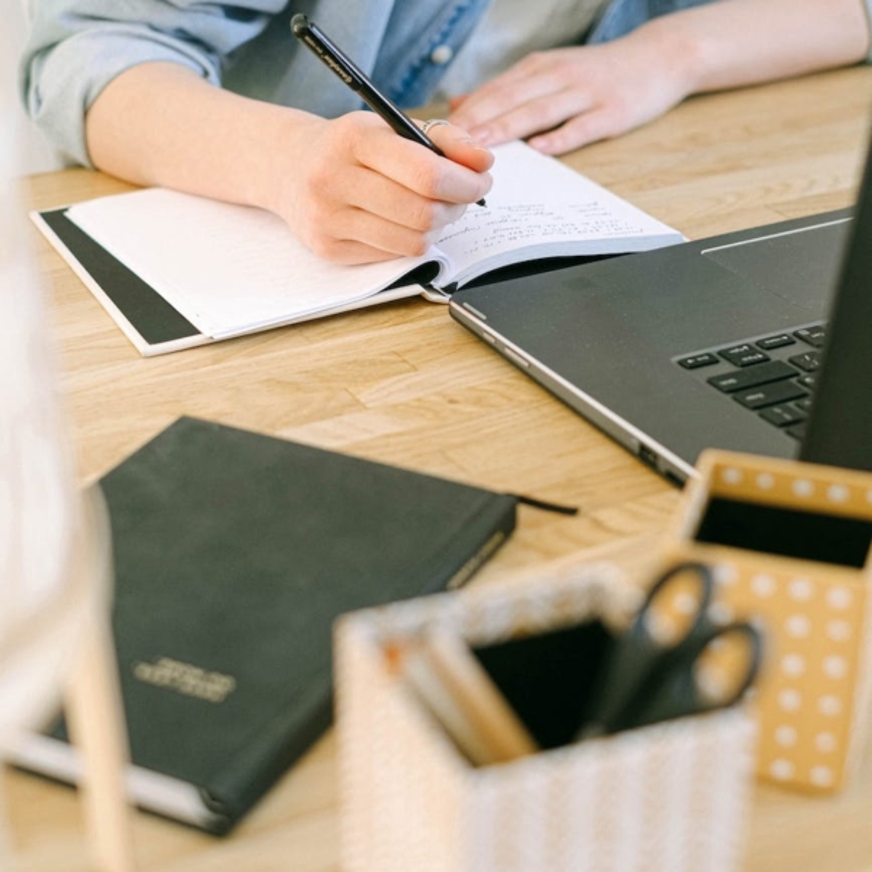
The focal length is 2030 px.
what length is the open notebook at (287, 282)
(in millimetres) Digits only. 289
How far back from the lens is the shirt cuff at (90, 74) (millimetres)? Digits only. 1138
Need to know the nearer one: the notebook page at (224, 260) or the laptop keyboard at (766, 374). laptop keyboard
